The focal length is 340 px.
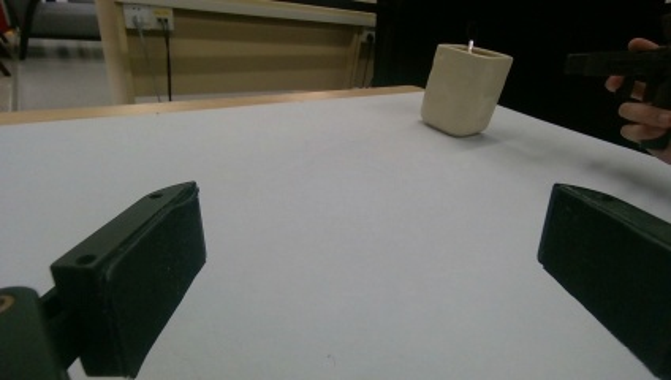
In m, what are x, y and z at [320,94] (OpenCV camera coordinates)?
(-0.027, -0.173, 0.618)

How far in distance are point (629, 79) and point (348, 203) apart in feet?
1.192

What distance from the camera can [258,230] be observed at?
0.242 metres

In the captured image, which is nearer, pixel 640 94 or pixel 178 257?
pixel 178 257

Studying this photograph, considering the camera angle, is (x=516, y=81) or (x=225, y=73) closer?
(x=516, y=81)

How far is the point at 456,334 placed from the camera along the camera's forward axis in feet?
0.625

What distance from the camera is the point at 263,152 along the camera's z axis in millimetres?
350

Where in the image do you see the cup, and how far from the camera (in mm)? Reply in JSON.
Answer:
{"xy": [464, 89], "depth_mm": 440}

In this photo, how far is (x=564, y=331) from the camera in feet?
0.666

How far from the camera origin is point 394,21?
139.9 centimetres

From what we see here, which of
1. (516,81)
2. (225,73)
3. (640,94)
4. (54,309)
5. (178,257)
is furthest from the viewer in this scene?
(225,73)

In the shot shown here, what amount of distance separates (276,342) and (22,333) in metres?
0.136

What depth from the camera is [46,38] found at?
2.927 metres

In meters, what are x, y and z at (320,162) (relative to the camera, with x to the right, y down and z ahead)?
(-0.015, -0.028, 0.350)

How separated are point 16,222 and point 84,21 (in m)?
3.669

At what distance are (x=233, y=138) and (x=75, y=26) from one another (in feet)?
11.773

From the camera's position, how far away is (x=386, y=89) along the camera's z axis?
70.0cm

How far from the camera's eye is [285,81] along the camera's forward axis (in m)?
1.777
